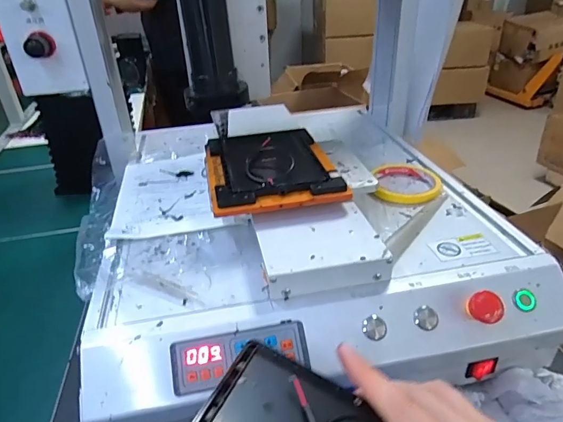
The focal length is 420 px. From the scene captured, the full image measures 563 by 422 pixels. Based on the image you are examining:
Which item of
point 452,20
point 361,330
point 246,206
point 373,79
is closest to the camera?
point 361,330

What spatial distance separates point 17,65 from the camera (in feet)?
1.950

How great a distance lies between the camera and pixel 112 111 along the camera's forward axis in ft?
2.151

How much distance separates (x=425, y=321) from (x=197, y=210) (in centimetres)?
29.3

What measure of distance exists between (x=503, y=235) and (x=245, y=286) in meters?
0.290

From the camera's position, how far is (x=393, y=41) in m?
0.726

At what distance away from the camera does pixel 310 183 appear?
46.6cm

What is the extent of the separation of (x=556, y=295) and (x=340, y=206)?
0.225 meters

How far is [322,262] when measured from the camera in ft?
1.285

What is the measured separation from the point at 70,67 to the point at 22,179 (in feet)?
2.383

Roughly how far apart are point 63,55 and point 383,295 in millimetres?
554

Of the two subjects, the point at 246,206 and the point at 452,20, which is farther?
the point at 452,20

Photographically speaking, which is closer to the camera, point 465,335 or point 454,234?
point 465,335

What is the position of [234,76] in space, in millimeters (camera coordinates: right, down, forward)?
(-60, -173, 532)

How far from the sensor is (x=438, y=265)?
426 millimetres

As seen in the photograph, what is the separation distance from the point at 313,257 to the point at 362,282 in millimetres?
53

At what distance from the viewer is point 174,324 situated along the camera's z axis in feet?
1.206

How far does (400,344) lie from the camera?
1.226ft

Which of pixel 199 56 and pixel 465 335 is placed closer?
pixel 465 335

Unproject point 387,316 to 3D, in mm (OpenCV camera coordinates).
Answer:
(97, 97, 383)

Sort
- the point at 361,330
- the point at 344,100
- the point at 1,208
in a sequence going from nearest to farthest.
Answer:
the point at 361,330, the point at 1,208, the point at 344,100

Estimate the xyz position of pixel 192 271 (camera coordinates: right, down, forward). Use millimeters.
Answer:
(-93, 63, 431)

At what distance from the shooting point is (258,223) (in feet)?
1.491
